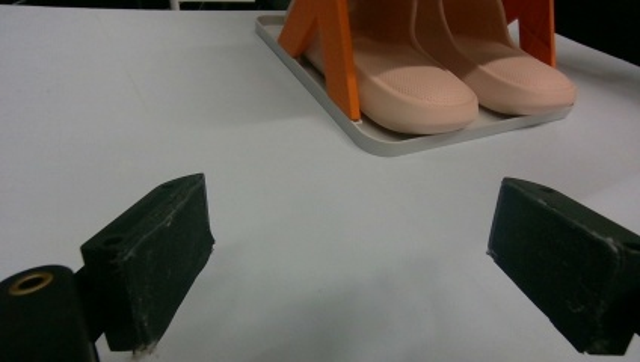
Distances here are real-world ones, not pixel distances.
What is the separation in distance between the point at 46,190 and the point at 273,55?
0.738 feet

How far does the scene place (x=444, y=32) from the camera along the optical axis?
0.993 feet

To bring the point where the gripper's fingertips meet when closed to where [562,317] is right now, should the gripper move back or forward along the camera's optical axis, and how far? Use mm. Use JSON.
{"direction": "back", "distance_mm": 38}

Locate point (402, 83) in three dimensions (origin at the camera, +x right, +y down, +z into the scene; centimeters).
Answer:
(5.7, -6.8, 22.7)

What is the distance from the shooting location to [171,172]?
0.186 meters

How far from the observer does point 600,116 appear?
0.317 m

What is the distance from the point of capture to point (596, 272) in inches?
2.59

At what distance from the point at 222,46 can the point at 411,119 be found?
0.211 m

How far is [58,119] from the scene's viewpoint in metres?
0.207

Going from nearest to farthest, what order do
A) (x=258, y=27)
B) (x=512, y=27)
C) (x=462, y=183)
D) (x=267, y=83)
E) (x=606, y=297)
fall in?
1. (x=606, y=297)
2. (x=462, y=183)
3. (x=267, y=83)
4. (x=258, y=27)
5. (x=512, y=27)

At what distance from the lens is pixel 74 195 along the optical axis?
165 millimetres

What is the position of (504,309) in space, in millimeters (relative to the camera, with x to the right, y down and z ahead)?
(85, 59, 149)

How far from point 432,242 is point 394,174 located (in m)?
0.054

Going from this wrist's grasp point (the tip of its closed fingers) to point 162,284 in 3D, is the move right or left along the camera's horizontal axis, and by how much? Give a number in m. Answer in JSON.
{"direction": "left", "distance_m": 0.044}

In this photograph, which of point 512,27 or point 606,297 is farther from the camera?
point 512,27

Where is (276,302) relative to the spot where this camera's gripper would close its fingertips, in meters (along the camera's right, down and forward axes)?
(-0.028, 0.044, 0.025)

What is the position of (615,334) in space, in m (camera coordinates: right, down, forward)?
(0.061, 0.031, 0.067)

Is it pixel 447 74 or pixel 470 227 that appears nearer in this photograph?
pixel 470 227

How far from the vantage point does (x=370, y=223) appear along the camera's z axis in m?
0.177

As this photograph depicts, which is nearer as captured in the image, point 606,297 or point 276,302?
point 606,297

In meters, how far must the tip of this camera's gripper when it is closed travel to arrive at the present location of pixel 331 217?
0.065

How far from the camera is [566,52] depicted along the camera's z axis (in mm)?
463

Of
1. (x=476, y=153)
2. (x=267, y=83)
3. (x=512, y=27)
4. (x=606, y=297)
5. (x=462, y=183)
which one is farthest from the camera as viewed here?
(x=512, y=27)

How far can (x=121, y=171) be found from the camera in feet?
0.594

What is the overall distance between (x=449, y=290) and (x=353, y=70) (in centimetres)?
15.0

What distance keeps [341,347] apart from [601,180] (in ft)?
0.766

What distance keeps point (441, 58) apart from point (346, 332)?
0.260m
